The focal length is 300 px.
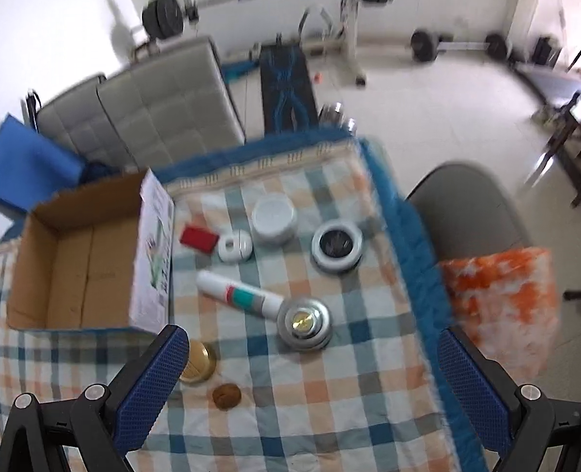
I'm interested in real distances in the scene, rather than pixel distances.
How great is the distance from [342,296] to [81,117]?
1.07m

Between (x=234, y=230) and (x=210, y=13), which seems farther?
(x=210, y=13)

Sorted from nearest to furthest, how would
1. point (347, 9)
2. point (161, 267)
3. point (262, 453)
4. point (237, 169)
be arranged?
point (262, 453) < point (161, 267) < point (237, 169) < point (347, 9)

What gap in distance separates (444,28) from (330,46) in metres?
1.02

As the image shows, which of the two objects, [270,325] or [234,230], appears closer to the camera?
[270,325]

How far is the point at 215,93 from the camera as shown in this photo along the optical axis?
2.606 ft

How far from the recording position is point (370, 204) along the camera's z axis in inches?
17.11

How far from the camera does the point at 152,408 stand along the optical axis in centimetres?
8.2

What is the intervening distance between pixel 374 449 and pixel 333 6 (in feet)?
7.59

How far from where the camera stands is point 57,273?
1.616ft

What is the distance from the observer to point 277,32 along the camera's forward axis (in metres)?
1.79

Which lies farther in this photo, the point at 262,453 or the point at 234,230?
the point at 234,230

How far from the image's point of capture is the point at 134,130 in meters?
0.83

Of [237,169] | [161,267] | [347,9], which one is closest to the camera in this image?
[161,267]

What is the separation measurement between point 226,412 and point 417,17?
8.632ft

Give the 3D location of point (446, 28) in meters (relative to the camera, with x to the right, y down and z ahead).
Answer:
(1.249, -1.752, 1.782)

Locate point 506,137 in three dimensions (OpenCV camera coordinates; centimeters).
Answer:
(131.8, -62.3, 141.2)

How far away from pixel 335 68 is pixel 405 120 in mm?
711

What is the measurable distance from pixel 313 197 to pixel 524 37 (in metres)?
2.91

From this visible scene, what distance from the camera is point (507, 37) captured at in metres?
1.64

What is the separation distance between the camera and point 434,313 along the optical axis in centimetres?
36.0

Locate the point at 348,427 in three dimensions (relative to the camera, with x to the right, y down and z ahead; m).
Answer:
(0.071, 0.246, 0.321)

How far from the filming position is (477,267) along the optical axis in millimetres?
347
